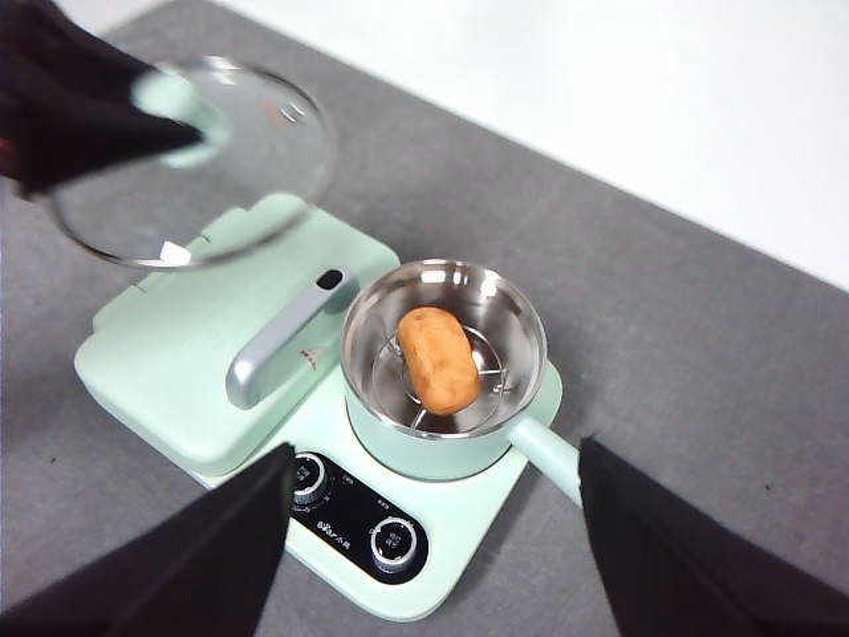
Determine whether the gripper is lined up with the potato to a tolerance of 50 mm. Reply YES or NO.
Answer: NO
In gripper-forward terms, how far away is the pot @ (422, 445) from the tips? In mm, please.
Answer: 252 mm
Could you tell me how far to the left or right the pot is from the fingers? In mm, please.
Answer: left 9 mm
